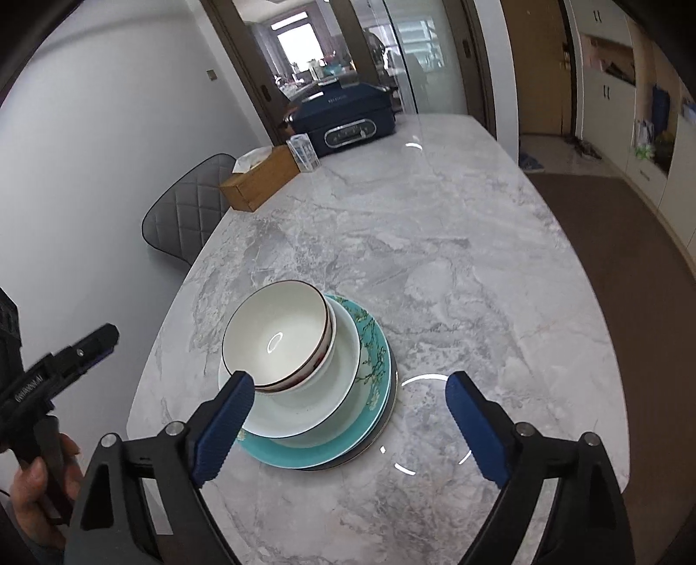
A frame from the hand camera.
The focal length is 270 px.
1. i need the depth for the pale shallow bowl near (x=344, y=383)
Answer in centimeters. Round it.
It's about 23 cm away.
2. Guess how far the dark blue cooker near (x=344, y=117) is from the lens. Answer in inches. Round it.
Roughly 26 in.
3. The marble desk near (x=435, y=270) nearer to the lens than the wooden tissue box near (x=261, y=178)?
yes
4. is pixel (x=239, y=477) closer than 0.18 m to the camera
no
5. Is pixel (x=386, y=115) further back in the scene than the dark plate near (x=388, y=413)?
yes
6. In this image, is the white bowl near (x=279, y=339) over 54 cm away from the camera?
no
